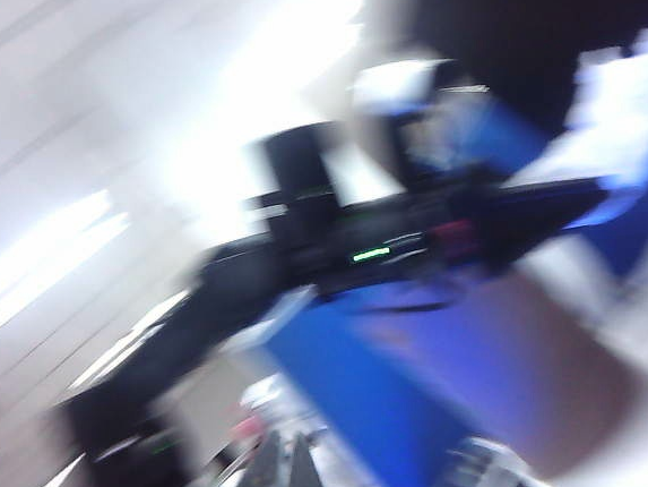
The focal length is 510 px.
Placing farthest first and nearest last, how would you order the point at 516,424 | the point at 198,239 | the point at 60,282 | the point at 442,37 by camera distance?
the point at 198,239 → the point at 60,282 → the point at 442,37 → the point at 516,424

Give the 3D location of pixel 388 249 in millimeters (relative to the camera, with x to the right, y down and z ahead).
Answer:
(39, 4, 312)

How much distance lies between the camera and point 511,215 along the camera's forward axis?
0.848 feet

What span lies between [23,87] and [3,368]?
1987 mm

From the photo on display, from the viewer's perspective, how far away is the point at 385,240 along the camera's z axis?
31.4 cm

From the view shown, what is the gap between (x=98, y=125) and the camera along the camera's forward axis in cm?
243.7

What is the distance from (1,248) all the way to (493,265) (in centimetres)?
279.4

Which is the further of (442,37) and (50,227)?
(50,227)

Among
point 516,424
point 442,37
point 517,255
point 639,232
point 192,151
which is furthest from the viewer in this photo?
point 192,151

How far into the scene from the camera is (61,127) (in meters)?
2.322

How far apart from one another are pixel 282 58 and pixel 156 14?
95.8 centimetres

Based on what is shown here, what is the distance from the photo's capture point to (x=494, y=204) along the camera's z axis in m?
0.264

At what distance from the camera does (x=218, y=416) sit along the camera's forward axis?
4.991 metres

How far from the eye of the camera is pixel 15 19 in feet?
6.202

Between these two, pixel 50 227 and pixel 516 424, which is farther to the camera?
pixel 50 227

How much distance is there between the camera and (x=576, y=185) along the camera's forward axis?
264 mm

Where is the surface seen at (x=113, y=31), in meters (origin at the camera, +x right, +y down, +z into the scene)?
(-0.900, -0.908, 2.220)

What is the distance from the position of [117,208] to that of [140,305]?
1151 millimetres

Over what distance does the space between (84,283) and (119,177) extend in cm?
86.6

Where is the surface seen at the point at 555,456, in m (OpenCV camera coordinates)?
(0.226, 0.208, 0.503)

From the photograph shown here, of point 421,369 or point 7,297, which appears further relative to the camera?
point 7,297

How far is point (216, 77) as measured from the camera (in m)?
2.278

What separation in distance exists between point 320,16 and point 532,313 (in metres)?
3.048
